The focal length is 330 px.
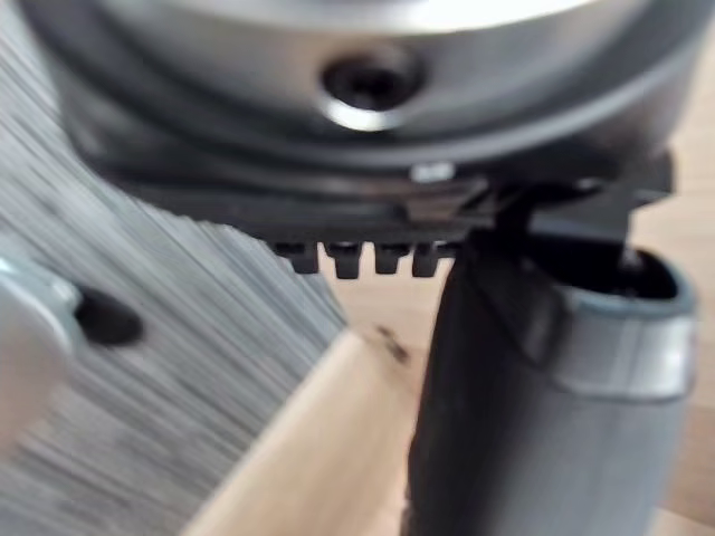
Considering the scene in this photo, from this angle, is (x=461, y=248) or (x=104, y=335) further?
(x=104, y=335)

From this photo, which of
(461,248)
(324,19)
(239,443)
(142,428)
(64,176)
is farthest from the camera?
(239,443)

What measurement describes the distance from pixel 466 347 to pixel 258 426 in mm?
664

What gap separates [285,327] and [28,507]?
425 millimetres

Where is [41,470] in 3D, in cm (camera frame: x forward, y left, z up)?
(43.6, 44.3, -24.2)

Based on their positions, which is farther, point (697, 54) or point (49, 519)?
point (49, 519)

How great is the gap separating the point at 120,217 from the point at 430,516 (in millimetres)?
581

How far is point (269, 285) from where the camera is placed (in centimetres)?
63.1

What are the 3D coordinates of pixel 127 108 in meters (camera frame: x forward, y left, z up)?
(0.044, 0.033, 0.025)

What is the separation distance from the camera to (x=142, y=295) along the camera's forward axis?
1.654 feet

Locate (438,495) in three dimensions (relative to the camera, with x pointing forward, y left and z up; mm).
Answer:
(68, -14, -42)

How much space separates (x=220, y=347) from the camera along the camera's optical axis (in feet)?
1.90

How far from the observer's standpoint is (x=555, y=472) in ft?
0.16

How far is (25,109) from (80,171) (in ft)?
0.30

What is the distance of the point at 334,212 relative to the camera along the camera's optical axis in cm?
6.3

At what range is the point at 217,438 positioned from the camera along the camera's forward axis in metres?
0.58

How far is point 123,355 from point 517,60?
0.61 metres

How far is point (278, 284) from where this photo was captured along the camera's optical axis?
2.110ft

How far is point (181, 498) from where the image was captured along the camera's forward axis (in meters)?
0.55

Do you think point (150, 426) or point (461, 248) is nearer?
point (461, 248)

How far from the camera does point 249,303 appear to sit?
23.93 inches

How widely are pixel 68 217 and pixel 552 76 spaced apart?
1.963 feet

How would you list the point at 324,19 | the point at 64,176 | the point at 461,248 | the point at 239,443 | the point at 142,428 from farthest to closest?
the point at 239,443
the point at 142,428
the point at 64,176
the point at 461,248
the point at 324,19
